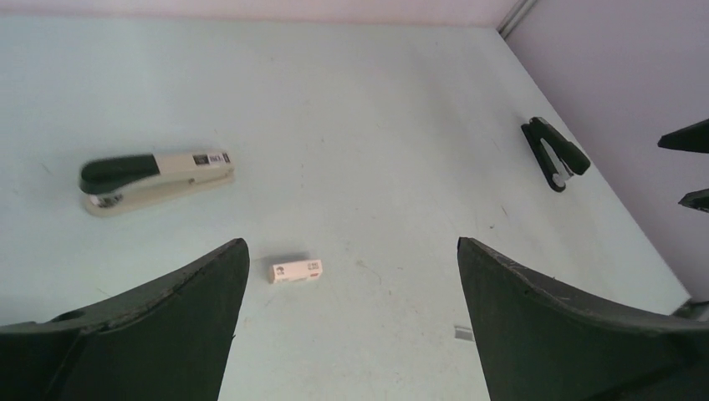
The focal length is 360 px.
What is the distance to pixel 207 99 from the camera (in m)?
0.48

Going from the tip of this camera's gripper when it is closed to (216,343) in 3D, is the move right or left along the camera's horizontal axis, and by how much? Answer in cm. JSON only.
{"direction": "left", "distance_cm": 4.3}

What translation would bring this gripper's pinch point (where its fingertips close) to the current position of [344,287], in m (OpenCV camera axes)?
(-0.013, 0.085, 0.281)

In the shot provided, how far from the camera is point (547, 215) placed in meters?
0.62

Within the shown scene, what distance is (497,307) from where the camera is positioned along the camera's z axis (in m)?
0.11

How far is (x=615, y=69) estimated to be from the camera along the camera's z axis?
724mm

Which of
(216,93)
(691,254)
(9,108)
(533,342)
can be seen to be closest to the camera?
(533,342)

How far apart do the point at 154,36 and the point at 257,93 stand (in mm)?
160

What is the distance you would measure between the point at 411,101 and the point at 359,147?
0.532 feet

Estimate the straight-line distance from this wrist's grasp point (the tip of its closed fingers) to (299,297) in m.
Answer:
0.28

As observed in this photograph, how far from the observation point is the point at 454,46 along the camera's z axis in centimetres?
76.7

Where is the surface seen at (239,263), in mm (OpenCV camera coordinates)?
(-45, 24, 137)

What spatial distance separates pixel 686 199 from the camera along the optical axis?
32.6cm

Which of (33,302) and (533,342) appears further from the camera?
(33,302)

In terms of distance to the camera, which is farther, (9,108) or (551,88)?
(551,88)

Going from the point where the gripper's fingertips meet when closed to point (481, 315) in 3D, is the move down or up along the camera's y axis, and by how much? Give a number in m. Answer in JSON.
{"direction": "down", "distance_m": 0.021}

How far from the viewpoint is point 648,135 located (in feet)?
2.31

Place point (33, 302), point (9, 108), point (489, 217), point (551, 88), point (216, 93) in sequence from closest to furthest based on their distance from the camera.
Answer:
point (33, 302) < point (9, 108) < point (216, 93) < point (489, 217) < point (551, 88)

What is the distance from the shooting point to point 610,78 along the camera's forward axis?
73.5cm

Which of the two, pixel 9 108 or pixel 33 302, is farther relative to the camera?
pixel 9 108

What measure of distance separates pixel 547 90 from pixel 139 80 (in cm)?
83.6

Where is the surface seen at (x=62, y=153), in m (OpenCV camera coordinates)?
(-0.319, -0.053, 0.385)

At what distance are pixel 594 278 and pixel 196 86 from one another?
0.69 meters

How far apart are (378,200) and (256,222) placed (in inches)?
6.79

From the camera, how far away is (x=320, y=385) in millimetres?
372

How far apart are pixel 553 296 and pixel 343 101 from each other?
0.53 metres

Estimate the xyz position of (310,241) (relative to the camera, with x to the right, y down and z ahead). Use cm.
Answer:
(-5.6, 4.8, 44.3)
